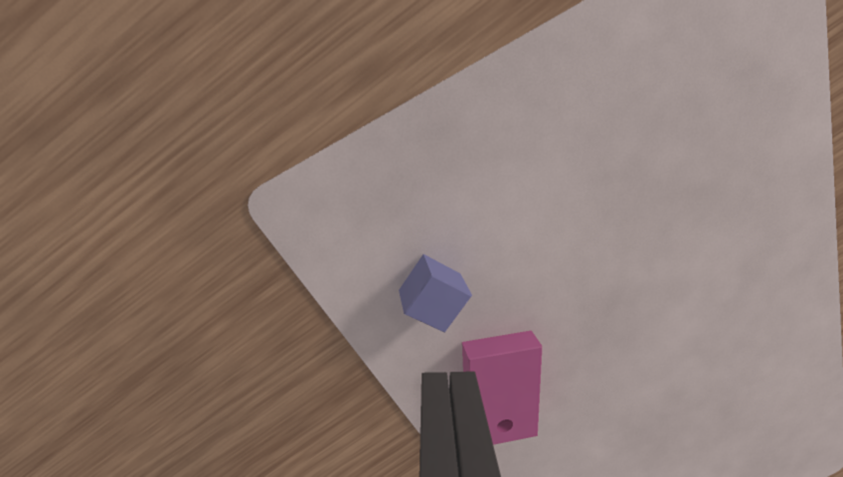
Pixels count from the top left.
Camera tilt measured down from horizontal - 66°
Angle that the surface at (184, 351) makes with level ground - 0°
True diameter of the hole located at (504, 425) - 0.009 m
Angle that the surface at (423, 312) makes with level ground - 0°
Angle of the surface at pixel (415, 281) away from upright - 0°
